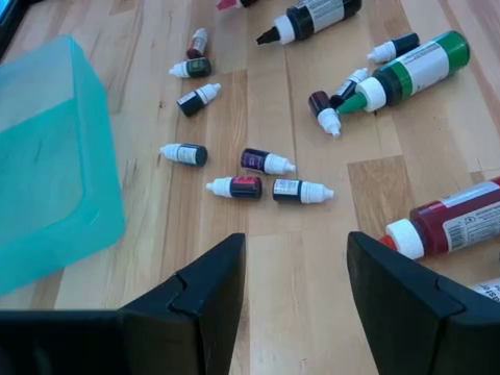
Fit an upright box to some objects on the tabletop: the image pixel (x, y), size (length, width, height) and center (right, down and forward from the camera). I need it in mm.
- small dropper bottle: [283, 190]; [45, 15, 18]; [43, 6, 272] mm
- green bottle: [429, 64]; [118, 28, 33]; [134, -89, 288] mm
- small dropper bottle: [265, 161]; [48, 17, 17]; [17, -19, 296] mm
- small dropper bottle: [326, 116]; [47, 18, 17]; [69, -64, 305] mm
- black bottle: [197, 155]; [46, 18, 19]; [-63, -29, 327] mm

